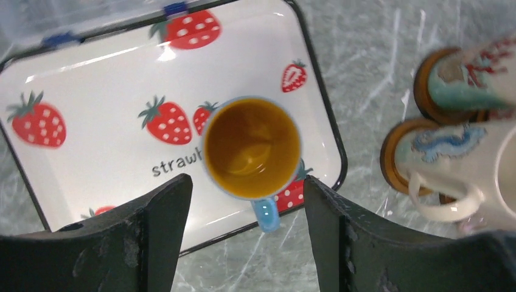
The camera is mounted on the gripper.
Input: Compared with the jaws, is the white strawberry tray at (92, 164) on the left or the right?
Output: left
Input: how much distance between gripper fingers and the blue cup at (251, 149)
Output: around 16.5 centimetres
Input: What's the remaining forward stroke to the white strawberry tray at (92, 164)?
Output: around 9.2 centimetres
